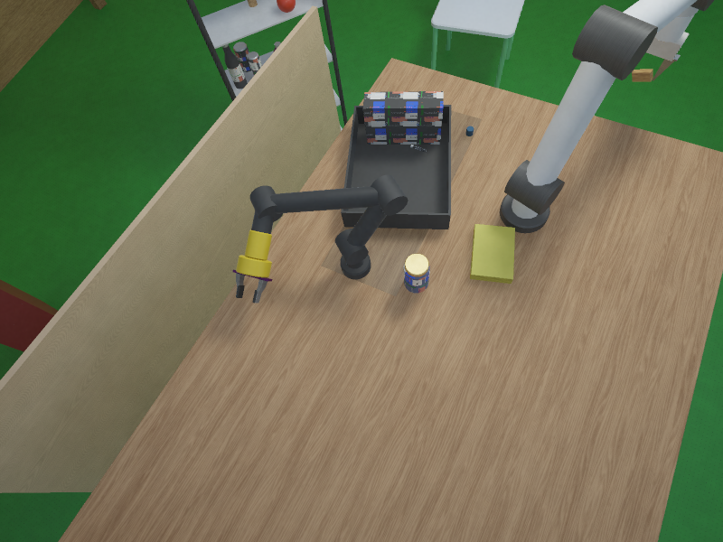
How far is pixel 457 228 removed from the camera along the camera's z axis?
50.33 inches

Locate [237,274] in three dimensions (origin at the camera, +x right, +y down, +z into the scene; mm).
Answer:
(-313, 8, 1133)

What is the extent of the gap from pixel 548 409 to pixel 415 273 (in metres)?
0.441

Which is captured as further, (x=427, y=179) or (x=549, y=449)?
(x=427, y=179)

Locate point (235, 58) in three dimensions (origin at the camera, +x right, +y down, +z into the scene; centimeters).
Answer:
(-56.9, -96.0, 203.1)

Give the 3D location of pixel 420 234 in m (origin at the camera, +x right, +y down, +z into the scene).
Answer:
(0.168, -0.104, 1.281)

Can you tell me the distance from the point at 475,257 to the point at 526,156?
40.1 cm

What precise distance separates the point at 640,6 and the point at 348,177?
76.8 cm

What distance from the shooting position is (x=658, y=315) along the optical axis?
3.662ft

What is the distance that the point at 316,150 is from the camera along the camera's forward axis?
6.575 ft

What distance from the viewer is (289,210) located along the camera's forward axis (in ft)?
3.572

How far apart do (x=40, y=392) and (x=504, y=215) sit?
52.27 inches

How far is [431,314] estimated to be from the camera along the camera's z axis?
3.851ft

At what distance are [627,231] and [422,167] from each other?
59.6 cm

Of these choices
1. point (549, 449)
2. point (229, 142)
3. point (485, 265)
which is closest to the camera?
point (549, 449)

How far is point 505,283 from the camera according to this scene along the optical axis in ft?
3.908

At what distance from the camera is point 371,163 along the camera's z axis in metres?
1.405

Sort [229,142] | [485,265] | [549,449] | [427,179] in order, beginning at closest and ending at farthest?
[549,449], [485,265], [427,179], [229,142]

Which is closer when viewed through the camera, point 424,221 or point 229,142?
point 424,221

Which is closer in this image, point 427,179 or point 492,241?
point 492,241

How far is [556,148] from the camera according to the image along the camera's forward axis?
1033 millimetres

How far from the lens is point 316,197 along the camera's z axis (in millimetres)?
1059

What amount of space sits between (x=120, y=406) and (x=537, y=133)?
1.609 metres
